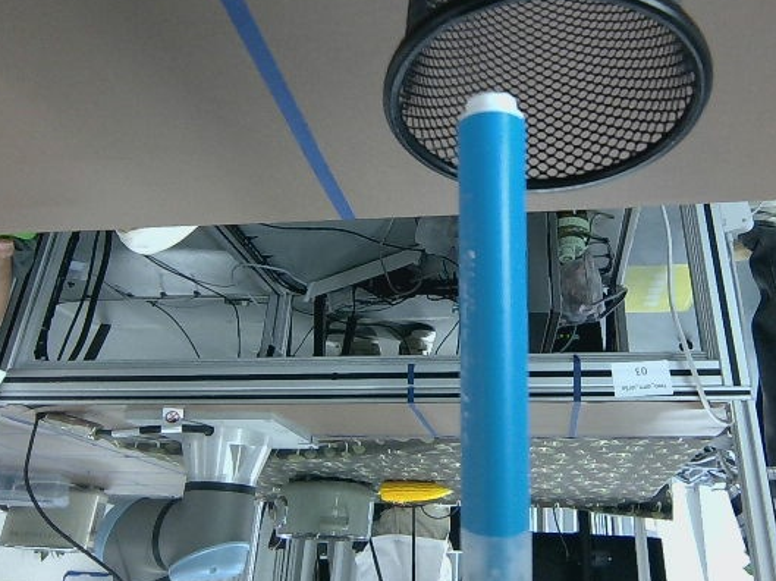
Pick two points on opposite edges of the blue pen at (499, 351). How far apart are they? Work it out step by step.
Actual size ≈ 1.4 cm
Edge pixels: (461, 352), (527, 351)
Apparent size = √((527 - 461)² + (352 - 351)²) = 66 px
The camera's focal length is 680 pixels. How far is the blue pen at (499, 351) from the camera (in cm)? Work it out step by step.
Depth = focal length · actual size / apparent size = 680 · 1.4 / 66 = 14.4 cm
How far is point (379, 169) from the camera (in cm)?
39.6
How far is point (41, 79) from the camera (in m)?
0.334
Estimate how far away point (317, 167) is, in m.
0.396
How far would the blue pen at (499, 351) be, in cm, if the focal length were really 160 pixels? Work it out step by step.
Depth = focal length · actual size / apparent size = 160 · 1.4 / 66 = 3.4 cm
